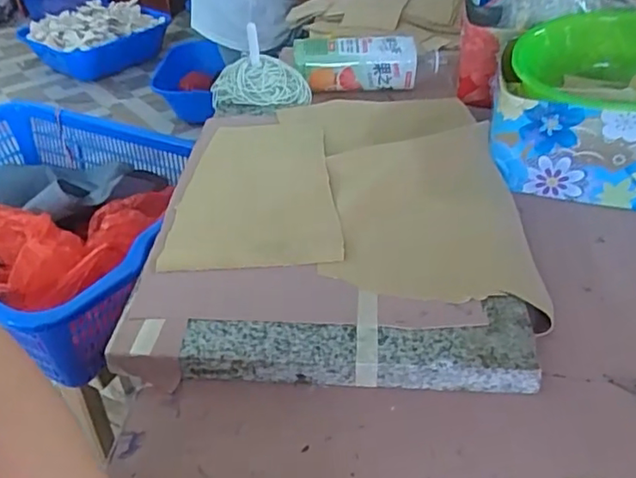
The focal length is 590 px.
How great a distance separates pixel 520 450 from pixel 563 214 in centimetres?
27.5

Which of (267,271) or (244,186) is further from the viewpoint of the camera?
(244,186)

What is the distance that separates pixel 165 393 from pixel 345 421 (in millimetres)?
128

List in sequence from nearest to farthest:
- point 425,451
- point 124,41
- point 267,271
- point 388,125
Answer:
1. point 425,451
2. point 267,271
3. point 388,125
4. point 124,41

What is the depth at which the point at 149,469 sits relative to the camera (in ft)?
1.21

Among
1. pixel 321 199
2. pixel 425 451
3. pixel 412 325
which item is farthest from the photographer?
pixel 321 199

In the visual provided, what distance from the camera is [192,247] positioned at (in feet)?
1.64

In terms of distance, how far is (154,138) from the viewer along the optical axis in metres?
0.91

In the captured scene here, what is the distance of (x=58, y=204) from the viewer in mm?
818

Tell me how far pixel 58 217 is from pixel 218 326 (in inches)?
18.91

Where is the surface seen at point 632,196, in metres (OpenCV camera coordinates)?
(0.297, -0.040, 0.562)

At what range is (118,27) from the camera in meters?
2.60

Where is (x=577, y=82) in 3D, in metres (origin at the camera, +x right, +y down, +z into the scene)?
(0.278, -0.168, 0.639)

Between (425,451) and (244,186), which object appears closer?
(425,451)

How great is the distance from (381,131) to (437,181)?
10.1 centimetres

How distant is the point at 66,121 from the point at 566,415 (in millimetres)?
882

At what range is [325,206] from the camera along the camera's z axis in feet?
1.76

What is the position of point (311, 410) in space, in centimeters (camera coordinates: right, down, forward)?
(-0.4, 11.6, 40.2)

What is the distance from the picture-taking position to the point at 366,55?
0.76 meters

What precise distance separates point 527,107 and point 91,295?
0.48 m

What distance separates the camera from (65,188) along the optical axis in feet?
2.87

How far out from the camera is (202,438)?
0.39 metres

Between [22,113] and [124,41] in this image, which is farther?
[124,41]
